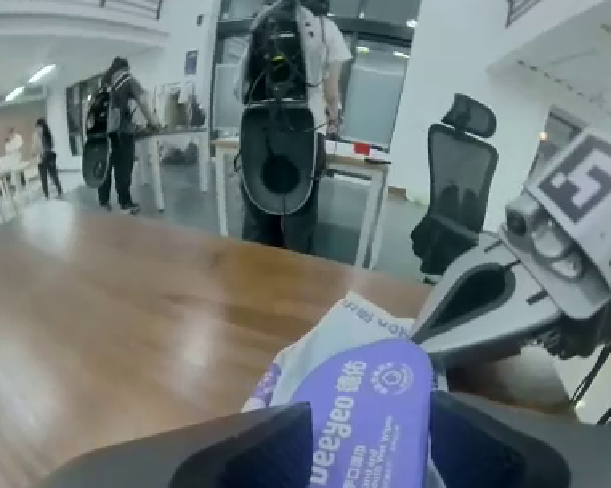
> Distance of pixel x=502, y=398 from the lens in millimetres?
130 mm
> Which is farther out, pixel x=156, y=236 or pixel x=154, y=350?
pixel x=156, y=236
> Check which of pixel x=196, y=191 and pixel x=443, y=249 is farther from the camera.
pixel x=196, y=191
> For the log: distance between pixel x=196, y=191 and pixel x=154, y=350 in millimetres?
3266 mm
